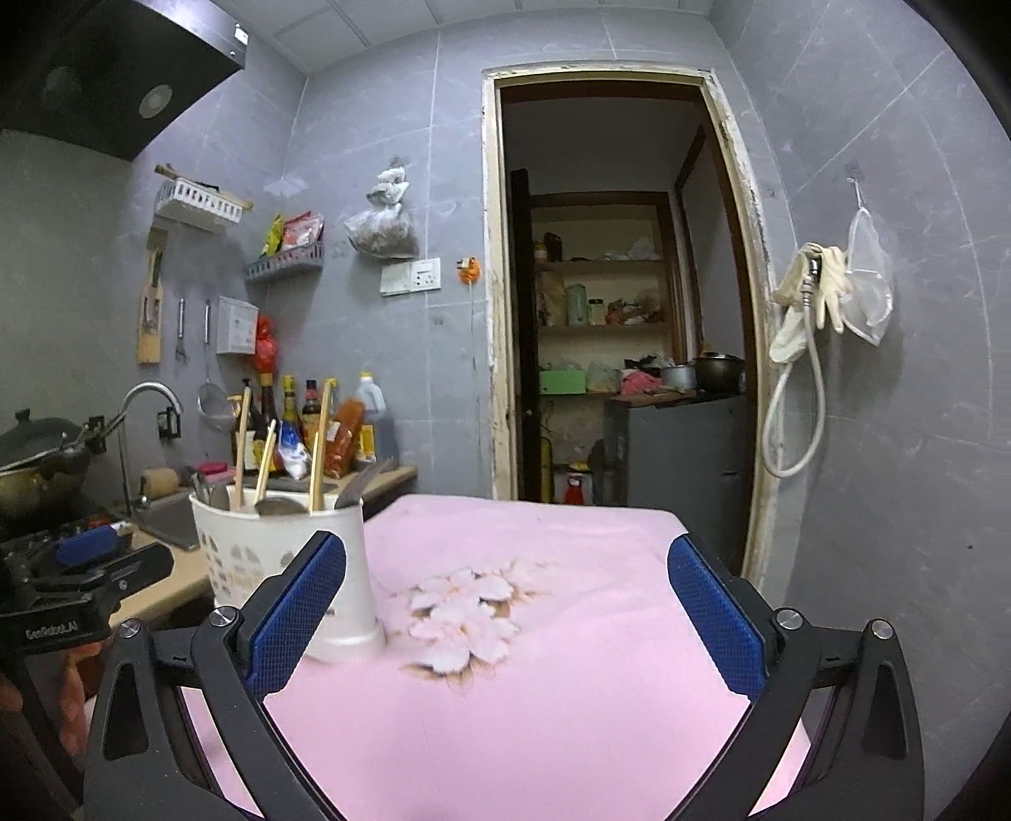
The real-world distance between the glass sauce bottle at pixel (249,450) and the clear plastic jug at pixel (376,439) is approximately 35.9 cm.
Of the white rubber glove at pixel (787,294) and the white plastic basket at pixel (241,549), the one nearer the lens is the white plastic basket.
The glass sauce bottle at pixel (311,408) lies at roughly 100.0 cm from the camera.
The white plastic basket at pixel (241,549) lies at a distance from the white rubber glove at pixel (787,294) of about 107.9 cm.
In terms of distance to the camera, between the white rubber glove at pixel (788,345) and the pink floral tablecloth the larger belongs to the white rubber glove.
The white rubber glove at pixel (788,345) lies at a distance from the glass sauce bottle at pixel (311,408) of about 123.0 cm.
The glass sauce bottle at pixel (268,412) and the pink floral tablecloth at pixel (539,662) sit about 89.6 cm from each other.
